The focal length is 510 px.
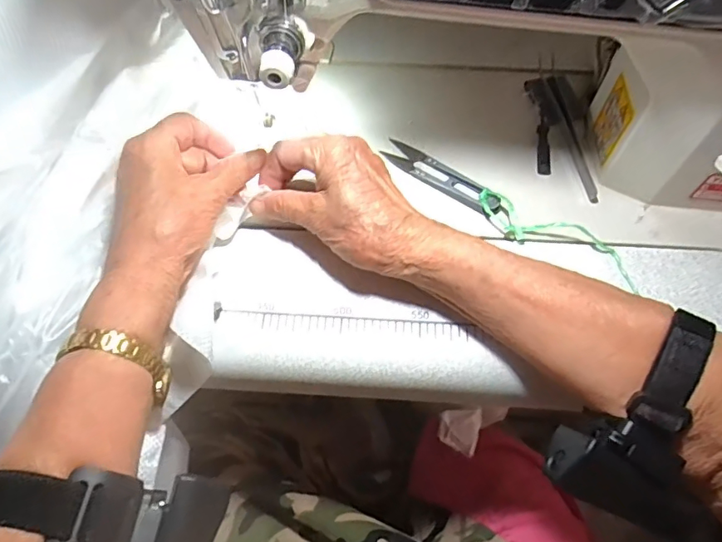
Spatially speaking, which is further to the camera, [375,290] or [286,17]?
[375,290]

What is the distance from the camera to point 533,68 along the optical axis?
41.7cm

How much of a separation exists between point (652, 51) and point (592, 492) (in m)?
0.233

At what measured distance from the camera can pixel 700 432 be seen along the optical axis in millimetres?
250

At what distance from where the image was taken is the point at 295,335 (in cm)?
32.4

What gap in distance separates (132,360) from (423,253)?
0.545 ft

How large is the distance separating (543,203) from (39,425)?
0.331m

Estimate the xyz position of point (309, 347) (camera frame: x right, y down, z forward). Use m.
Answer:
(-0.033, 0.048, 0.321)

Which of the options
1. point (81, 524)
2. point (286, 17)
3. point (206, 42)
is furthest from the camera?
point (206, 42)

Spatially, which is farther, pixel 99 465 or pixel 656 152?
pixel 656 152

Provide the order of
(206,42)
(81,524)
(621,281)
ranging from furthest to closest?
(621,281)
(206,42)
(81,524)

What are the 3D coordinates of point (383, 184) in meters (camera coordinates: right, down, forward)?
(0.014, -0.053, 0.313)

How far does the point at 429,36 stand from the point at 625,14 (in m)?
0.235

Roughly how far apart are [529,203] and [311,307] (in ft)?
0.571

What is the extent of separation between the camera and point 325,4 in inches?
10.42

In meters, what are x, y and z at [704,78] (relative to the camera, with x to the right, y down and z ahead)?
(0.187, -0.105, 0.277)

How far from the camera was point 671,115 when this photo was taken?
1.013 feet

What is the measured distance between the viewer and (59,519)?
0.668 ft

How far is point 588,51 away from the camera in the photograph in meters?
0.407

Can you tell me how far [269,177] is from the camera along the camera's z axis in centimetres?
33.8

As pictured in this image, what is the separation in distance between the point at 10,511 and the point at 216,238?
19.4cm

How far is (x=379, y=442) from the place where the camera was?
32.32 inches

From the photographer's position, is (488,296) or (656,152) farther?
(656,152)
